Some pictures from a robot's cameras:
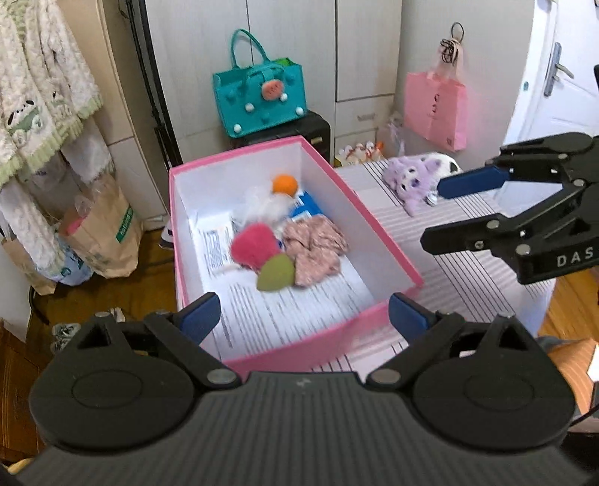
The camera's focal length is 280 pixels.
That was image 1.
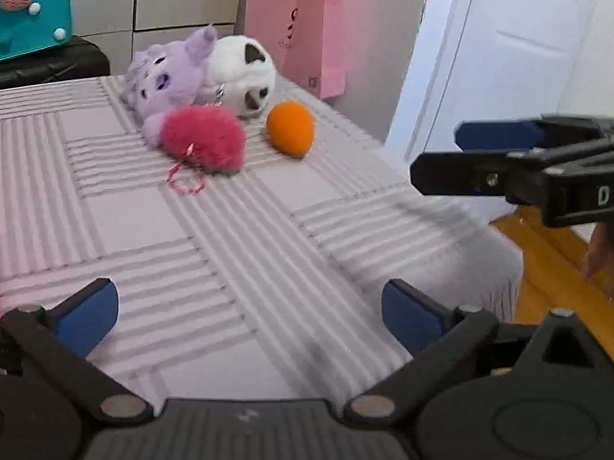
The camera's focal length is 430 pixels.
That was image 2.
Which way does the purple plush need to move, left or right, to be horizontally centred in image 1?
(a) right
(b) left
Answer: (b)
